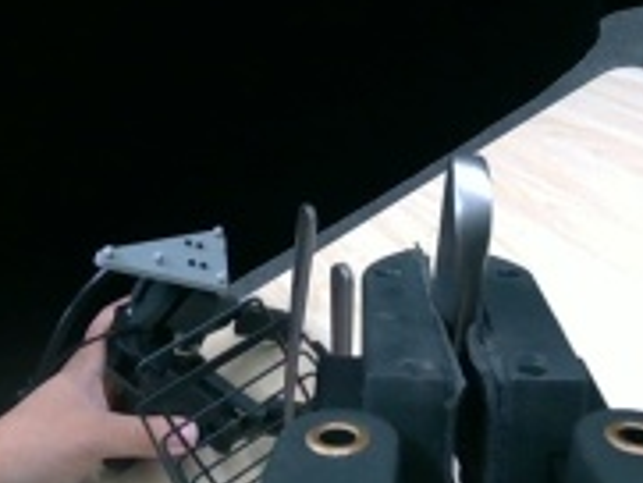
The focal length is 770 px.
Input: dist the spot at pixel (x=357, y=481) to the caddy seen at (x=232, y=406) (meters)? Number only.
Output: 0.388
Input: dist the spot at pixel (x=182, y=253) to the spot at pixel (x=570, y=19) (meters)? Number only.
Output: 1.281
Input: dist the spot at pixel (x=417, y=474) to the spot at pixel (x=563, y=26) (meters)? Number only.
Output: 1.552
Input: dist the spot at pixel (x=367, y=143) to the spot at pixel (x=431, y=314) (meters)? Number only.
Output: 1.278
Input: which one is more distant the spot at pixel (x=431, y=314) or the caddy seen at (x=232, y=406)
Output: caddy seen at (x=232, y=406)
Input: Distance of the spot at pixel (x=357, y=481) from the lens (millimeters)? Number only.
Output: 66
